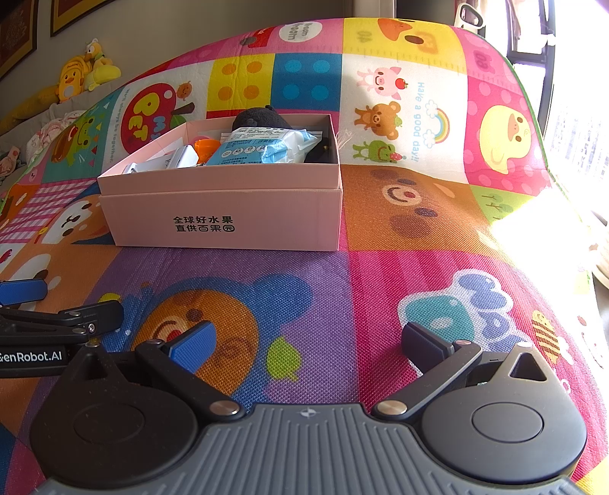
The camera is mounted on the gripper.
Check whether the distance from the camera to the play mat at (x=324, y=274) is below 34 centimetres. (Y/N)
Y.

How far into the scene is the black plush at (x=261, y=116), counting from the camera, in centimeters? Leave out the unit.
27.2

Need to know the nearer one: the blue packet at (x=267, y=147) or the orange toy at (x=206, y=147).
blue packet

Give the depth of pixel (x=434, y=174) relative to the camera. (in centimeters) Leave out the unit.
37.6

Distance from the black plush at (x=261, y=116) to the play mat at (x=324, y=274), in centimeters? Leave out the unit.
18.9

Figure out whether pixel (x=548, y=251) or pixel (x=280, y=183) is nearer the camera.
pixel (x=280, y=183)

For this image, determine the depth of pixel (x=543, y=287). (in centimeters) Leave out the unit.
18.4

